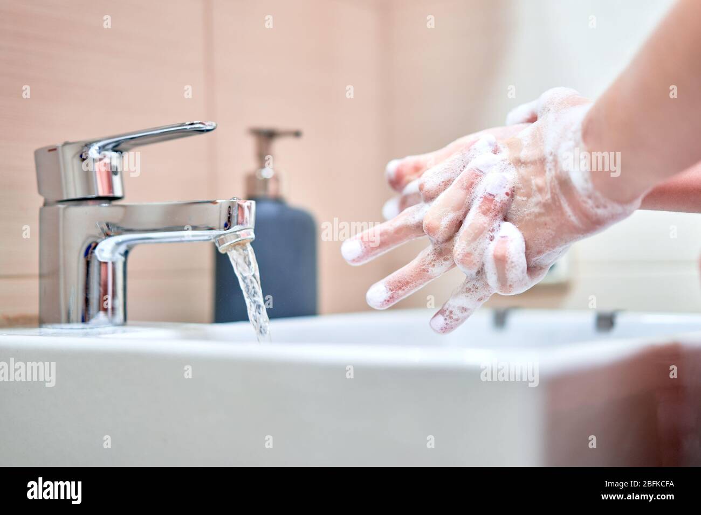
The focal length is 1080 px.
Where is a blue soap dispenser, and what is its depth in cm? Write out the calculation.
Location: (272, 246)
Edges: (270, 317), (277, 130)
Span in the image = √((277 − 270)² + (317 − 130)²) = 187 px
Physical span ≈ 15.7 cm
Distance from the camera = focal length × physical span ÷ span in the image = 1080 × 15.7 ÷ 187 = 90.7 cm
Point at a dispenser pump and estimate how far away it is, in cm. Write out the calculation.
Location: (266, 164)
Edges: (259, 197), (273, 129)
Span in the image = √((273 − 259)² + (197 − 129)²) = 69 px
Physical span ≈ 6.0 cm
Distance from the camera = focal length × physical span ÷ span in the image = 1080 × 6.0 ÷ 69 = 93.9 cm
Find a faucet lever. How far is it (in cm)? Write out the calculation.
Location: (97, 162)
Edges: (37, 184), (214, 123)
Span in the image = √((214 − 37)² + (184 − 123)²) = 187 px
Physical span ≈ 12.9 cm
Distance from the camera = focal length × physical span ÷ span in the image = 1080 × 12.9 ÷ 187 = 74.5 cm
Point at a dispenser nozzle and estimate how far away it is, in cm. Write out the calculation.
Location: (268, 141)
Edges: (256, 151), (297, 129)
Span in the image = √((297 − 256)² + (151 − 129)²) = 47 px
Physical span ≈ 4.1 cm
Distance from the camera = focal length × physical span ÷ span in the image = 1080 × 4.1 ÷ 47 = 94.2 cm
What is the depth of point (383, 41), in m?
1.15
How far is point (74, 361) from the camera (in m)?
0.66
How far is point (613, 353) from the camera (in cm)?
59.4
